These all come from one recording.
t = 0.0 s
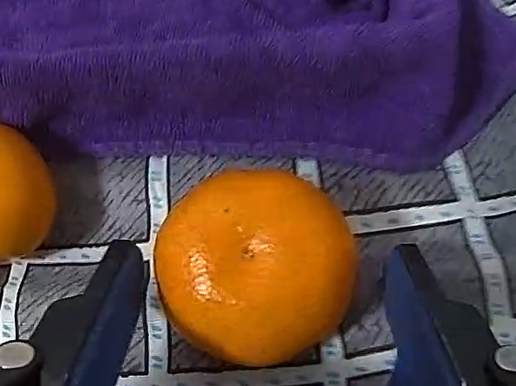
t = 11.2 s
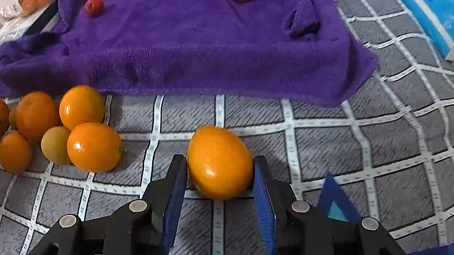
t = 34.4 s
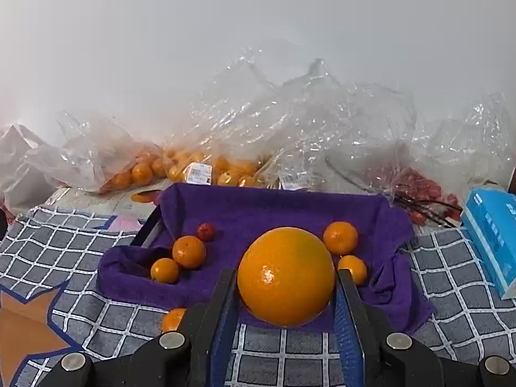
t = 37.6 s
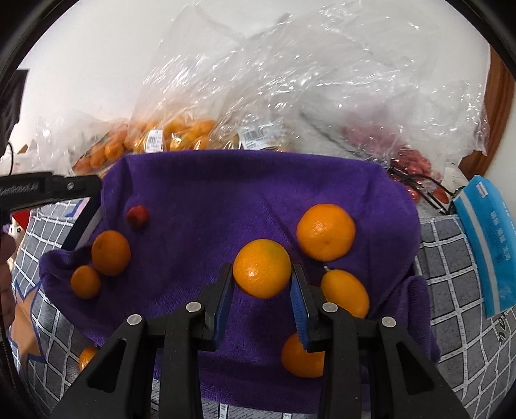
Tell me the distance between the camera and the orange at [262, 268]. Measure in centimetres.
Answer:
10.0
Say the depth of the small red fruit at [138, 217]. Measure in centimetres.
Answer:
16.6
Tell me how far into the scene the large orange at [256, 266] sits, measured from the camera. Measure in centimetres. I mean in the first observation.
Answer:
9.8
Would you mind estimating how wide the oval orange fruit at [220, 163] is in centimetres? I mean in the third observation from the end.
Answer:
3.0
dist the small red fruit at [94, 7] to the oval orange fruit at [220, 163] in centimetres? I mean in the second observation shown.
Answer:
24.3
